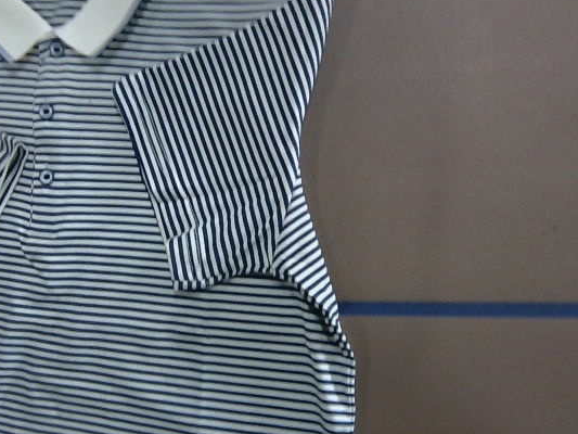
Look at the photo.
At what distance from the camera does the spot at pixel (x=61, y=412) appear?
Roughly 35.8 centimetres.

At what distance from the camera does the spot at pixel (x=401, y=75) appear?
Roughly 34.6 centimetres.

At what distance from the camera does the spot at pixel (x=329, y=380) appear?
Roughly 33.2 centimetres.

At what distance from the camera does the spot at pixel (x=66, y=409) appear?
Roughly 35.7 centimetres.

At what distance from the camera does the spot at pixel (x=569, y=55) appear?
Roughly 33.2 centimetres.

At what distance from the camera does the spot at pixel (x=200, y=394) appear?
Roughly 34.3 centimetres.

